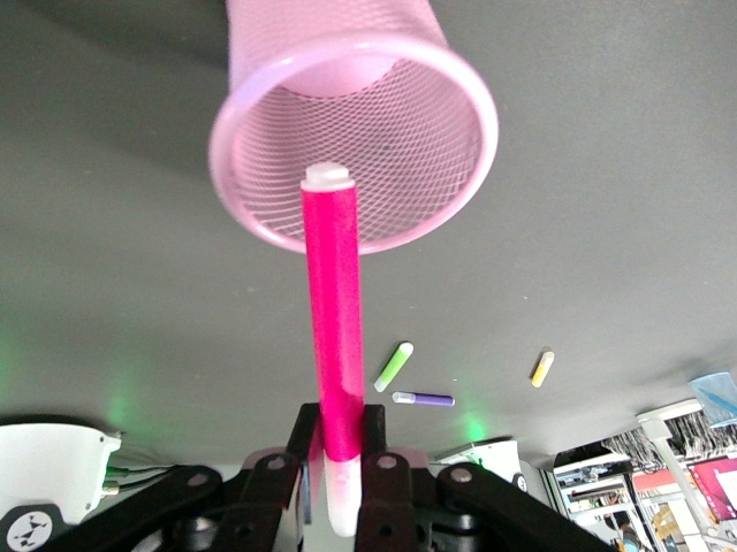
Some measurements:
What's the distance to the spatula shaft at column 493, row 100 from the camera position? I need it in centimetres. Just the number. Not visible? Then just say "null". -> null
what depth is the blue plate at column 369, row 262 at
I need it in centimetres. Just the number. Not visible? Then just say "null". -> null
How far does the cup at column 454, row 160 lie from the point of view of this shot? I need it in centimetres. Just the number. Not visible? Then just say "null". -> 16.3
